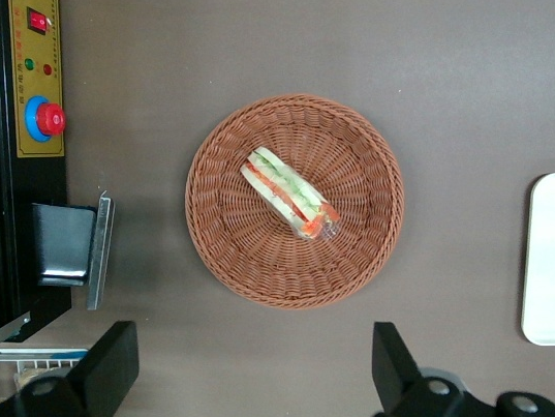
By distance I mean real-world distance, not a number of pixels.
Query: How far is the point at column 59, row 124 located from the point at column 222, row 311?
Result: 353 millimeters
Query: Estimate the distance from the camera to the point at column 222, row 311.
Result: 633 millimeters
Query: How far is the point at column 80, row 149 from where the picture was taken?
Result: 597 millimeters
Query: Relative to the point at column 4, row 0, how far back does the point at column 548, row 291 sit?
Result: 146 millimeters
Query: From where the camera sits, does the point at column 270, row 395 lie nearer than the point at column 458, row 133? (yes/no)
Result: no
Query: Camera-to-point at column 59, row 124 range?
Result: 525 millimeters
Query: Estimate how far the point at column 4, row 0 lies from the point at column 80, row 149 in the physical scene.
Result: 209 millimeters
